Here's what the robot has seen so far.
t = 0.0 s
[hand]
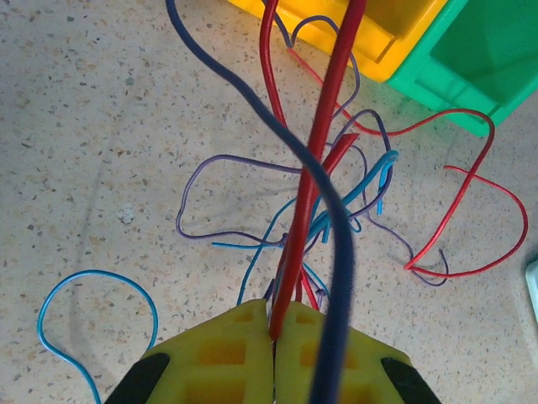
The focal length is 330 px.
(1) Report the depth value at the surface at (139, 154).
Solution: It's about 6.7 inches away.
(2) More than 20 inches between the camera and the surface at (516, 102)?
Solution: No.
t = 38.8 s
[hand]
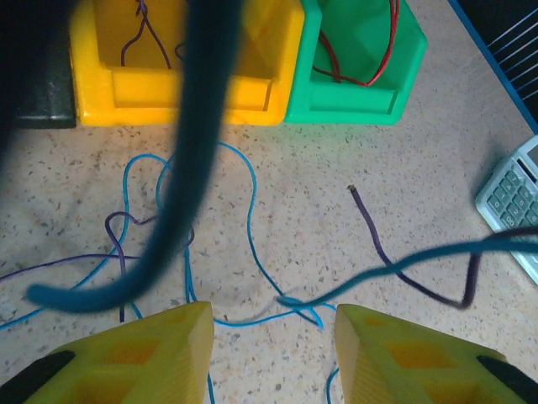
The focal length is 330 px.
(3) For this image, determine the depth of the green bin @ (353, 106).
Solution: It's 9.6 inches away.
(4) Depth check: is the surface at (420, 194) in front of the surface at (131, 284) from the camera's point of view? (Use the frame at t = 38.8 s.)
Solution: No.
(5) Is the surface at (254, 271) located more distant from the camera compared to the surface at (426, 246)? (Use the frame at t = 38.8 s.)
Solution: No.
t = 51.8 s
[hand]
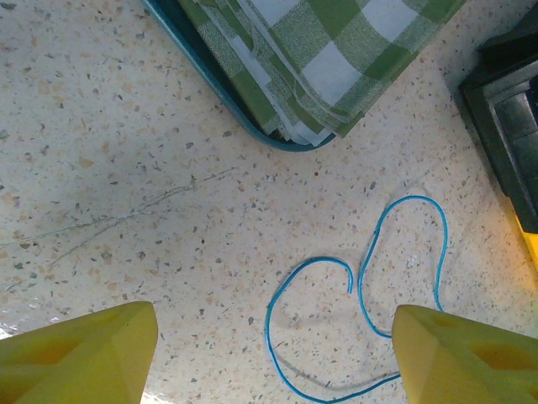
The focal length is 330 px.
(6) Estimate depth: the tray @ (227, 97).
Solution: I'd estimate 5.4 inches.
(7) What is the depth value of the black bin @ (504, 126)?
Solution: Estimated at 7.5 inches.
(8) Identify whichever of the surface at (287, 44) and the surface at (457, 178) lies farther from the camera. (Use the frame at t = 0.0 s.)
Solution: The surface at (457, 178) is the more distant one.
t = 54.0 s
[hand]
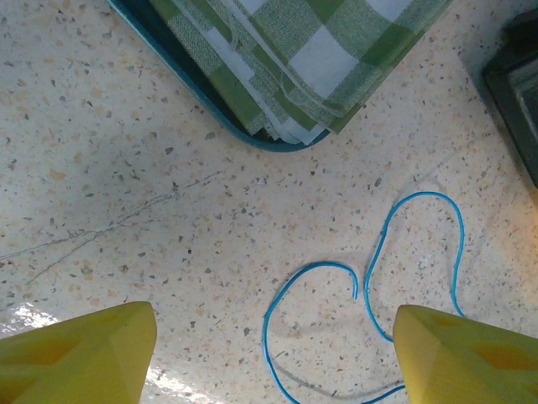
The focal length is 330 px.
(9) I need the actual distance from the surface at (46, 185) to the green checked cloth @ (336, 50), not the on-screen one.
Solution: About 5.3 inches, straight-line.
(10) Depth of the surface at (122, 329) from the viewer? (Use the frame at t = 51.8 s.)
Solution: Maybe 3.0 inches.
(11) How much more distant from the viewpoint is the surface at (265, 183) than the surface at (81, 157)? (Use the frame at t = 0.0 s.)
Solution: 1.8 inches behind.
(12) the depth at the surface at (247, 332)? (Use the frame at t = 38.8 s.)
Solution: 7.2 inches.
